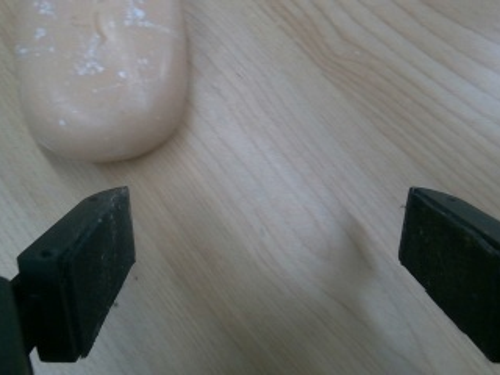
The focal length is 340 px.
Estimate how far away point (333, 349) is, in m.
0.108
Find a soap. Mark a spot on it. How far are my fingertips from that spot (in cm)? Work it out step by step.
Where the fingertips would meet: at (266, 207), depth ≈ 11.2 cm
Soap: at (100, 57), depth ≈ 10.5 cm
Ahead = object depth - fingertip depth = 10.5 - 11.2 = -0.7 cm
Right of the fingertips ≈ -5.2 cm
Down from the fingertips ≈ -4.7 cm
Straight-line distance = √(ahead² + right² + down²) = √((-0.7)² + (-5.2)² + (-4.7)²) = 7.0 cm
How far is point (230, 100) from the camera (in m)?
0.131
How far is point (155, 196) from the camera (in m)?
0.121
